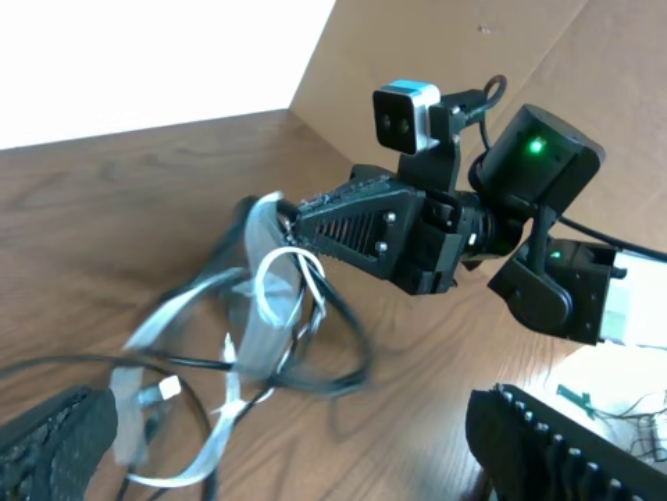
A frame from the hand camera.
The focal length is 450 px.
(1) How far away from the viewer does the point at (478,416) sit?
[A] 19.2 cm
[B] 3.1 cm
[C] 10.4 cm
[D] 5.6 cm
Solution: C
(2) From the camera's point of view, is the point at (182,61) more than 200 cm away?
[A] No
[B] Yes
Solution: A
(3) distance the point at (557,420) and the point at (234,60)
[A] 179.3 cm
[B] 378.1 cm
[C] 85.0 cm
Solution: C
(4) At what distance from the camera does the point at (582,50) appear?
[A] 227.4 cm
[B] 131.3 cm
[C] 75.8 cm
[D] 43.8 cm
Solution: C
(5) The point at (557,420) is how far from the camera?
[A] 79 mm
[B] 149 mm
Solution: A
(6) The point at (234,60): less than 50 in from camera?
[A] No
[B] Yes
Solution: B
